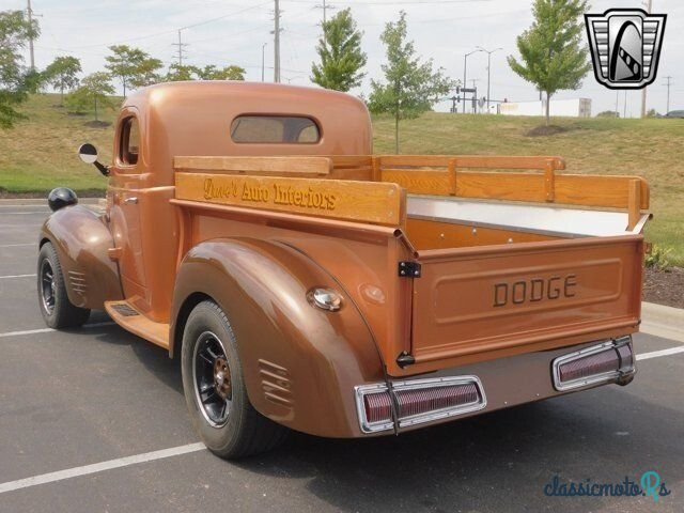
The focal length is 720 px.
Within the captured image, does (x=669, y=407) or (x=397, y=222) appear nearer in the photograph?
(x=397, y=222)

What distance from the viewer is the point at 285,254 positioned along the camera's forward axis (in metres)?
3.27

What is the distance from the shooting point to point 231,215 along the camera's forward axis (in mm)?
3760

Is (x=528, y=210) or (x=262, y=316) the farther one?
(x=528, y=210)

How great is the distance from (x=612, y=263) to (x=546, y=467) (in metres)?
1.04

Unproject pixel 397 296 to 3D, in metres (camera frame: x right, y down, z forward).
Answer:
(0.21, 0.16, 2.80)

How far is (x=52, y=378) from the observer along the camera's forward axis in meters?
4.81

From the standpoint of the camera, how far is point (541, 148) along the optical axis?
29.6m

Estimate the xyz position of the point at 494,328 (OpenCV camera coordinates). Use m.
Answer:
(0.66, 0.31, 3.12)

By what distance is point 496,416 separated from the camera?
417 cm

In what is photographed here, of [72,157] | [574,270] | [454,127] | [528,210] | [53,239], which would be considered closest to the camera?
[574,270]

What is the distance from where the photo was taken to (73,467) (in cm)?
345

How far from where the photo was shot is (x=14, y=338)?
19.1 feet

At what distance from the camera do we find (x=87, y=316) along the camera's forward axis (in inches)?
238

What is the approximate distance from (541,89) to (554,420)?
27.7m

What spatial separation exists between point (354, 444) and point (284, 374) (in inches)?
37.9

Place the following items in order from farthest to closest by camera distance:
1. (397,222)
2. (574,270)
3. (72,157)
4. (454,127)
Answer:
(454,127) → (72,157) → (574,270) → (397,222)

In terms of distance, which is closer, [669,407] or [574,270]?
[574,270]

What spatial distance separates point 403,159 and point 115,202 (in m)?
2.15

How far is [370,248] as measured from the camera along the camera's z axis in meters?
2.90

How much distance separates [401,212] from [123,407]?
241 centimetres

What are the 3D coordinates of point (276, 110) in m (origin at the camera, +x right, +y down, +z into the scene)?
(-0.47, -1.04, 5.12)

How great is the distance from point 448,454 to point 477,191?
1.93 metres
